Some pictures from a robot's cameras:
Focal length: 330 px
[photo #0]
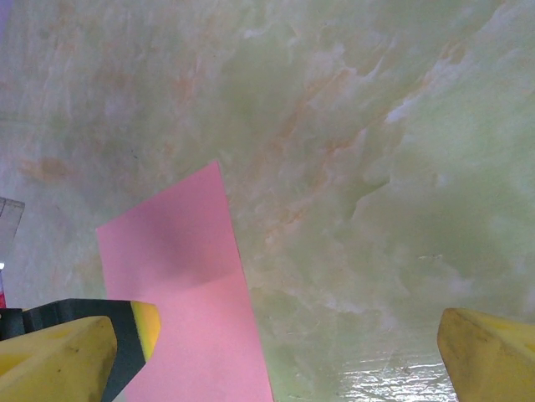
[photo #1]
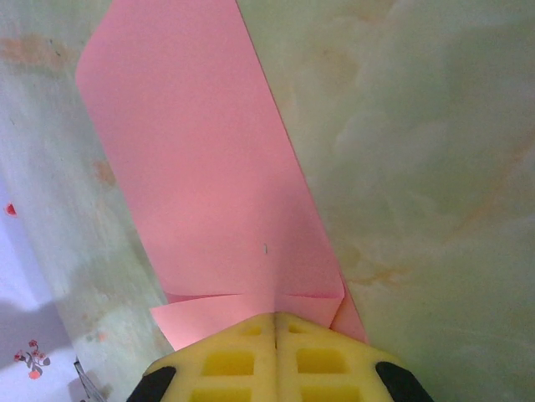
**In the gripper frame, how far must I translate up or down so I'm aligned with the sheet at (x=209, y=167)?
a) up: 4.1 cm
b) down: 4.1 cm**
a

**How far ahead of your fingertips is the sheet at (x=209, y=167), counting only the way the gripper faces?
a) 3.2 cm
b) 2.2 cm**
b

